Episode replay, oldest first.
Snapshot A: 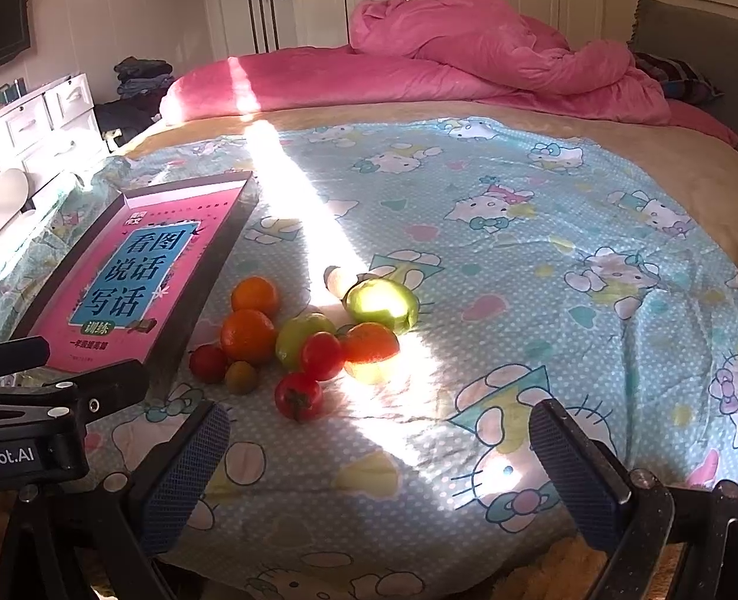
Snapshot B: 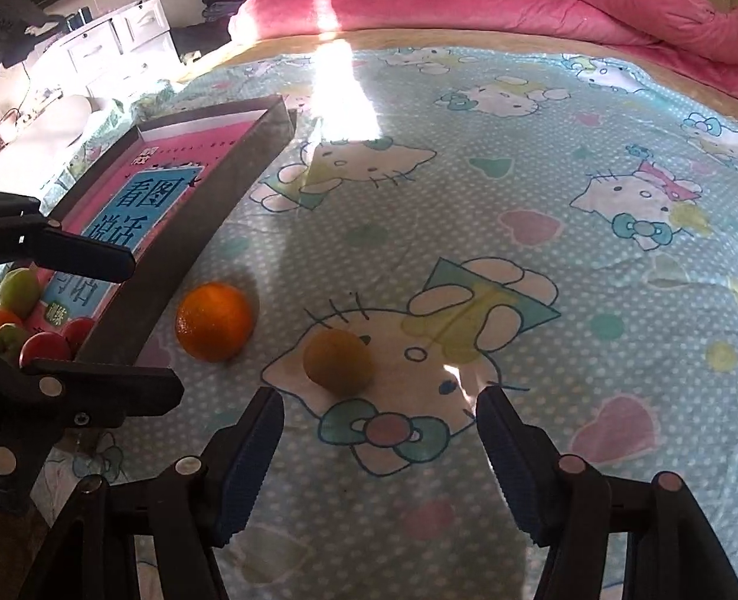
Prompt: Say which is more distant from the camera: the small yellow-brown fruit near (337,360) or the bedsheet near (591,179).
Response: the bedsheet

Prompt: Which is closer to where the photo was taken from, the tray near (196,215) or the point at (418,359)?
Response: the point at (418,359)

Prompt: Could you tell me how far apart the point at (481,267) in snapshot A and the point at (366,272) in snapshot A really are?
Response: 102 mm

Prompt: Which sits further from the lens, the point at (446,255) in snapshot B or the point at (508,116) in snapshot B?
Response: the point at (508,116) in snapshot B

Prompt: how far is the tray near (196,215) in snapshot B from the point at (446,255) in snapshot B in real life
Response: 155 mm

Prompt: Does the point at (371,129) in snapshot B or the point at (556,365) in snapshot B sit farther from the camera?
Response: the point at (371,129) in snapshot B

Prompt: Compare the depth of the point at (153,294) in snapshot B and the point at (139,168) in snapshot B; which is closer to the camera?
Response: the point at (153,294) in snapshot B

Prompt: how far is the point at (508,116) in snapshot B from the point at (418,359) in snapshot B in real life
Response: 234 mm

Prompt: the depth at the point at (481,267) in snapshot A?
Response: 309 mm

